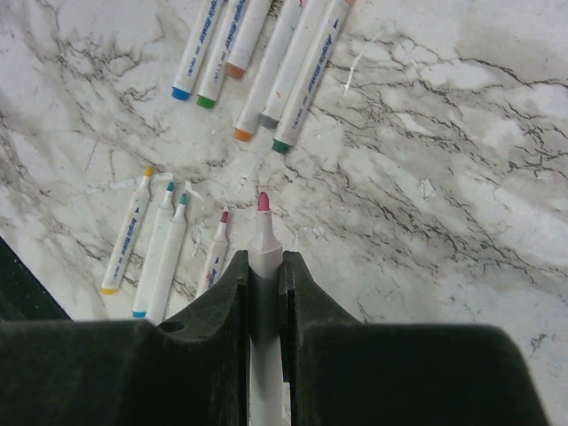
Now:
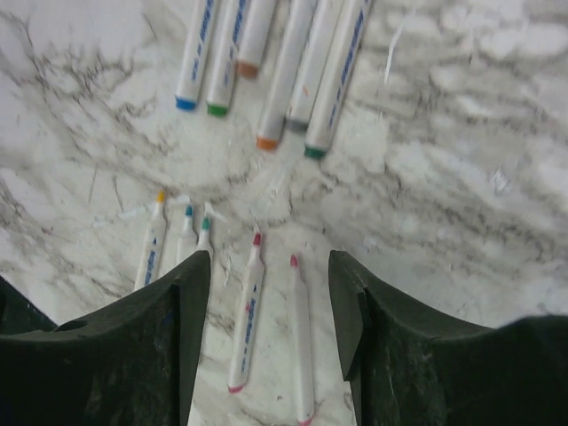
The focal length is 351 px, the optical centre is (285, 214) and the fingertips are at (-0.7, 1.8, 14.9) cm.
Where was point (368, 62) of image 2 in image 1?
[333, 78]
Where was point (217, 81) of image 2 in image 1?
[209, 78]
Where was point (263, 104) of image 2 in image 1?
[243, 101]
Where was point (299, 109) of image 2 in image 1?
[271, 109]
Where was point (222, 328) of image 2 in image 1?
[185, 296]
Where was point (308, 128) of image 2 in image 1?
[277, 126]
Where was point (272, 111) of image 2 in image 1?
[249, 108]
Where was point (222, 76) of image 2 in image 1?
[213, 75]
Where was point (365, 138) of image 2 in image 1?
[323, 140]
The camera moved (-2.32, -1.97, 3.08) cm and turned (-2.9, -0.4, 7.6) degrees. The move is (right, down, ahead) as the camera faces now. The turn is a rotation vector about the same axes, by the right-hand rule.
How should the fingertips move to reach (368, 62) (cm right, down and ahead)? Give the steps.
Same point in image 1: (333, 78)
Lens distortion: small
With the camera's turn undone = (333, 78) rotated by (2.9, 0.4, -7.6) degrees = (317, 52)
Shift in x = 317 - 368 = -51 px
Pixels from centre = 317 - 285 = 32 px
Depth = (focal length · move right - pixels from centre · move ahead) / shift = (351 · (-2.32) - 32 · 3.08) / (-51) = (-814.32 - 98.56) / (-51) = -912.88 / (-51) = 17.9 cm
Right of the camera = (x - centre x) · depth / focal length = (368 - 285) · 17.9 / 351 = 4.2 cm
Down from the camera = (y - centre y) · depth / focal length = (62 - 214) · 17.9 / 351 = -7.8 cm
From the fingertips = (right, down, depth) - fingertips = (4.2, -7.8, 17.9) - (-0.7, 1.8, 14.9) = (4.9, -9.6, 3.0) cm
Between the fingers? no
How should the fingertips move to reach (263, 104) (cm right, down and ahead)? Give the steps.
Same point in image 1: (243, 101)
Lens distortion: small
With the camera's turn undone = (243, 101) rotated by (2.9, 0.4, -7.6) degrees = (229, 88)
Shift in x = 229 - 263 = -34 px
Pixels from centre = 229 - 285 = -56 px
Depth = (focal length · move right - pixels from centre · move ahead) / shift = (351 · (-2.32) - (-56) · 3.08) / (-34) = (-814.32 - (-172.48)) / (-34) = -641.84 / (-34) = 18.9 cm
Right of the camera = (x - centre x) · depth / focal length = (263 - 285) · 18.9 / 351 = -1.2 cm
Down from the camera = (y - centre y) · depth / focal length = (104 - 214) · 18.9 / 351 = -5.9 cm
From the fingertips = (right, down, depth) - fingertips = (-1.2, -5.9, 18.9) - (-0.7, 1.8, 14.9) = (-0.5, -7.7, 4.0) cm
Between the fingers? no
